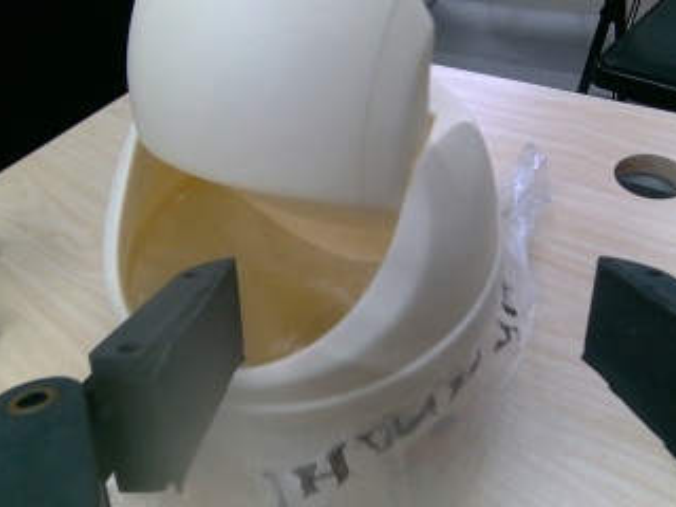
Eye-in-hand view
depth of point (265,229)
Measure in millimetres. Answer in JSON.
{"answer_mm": 234}
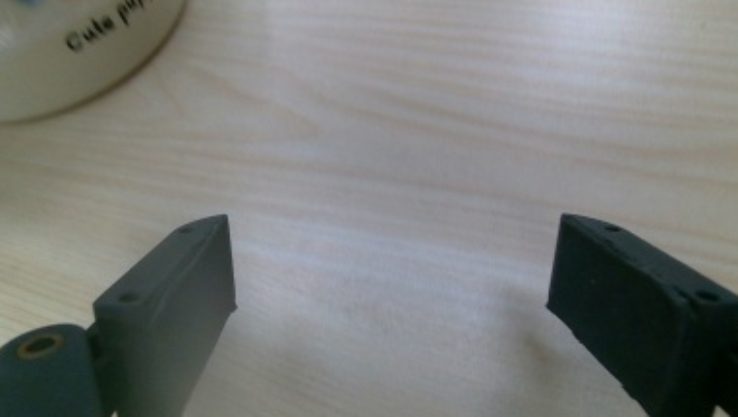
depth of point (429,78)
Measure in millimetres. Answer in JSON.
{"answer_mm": 163}
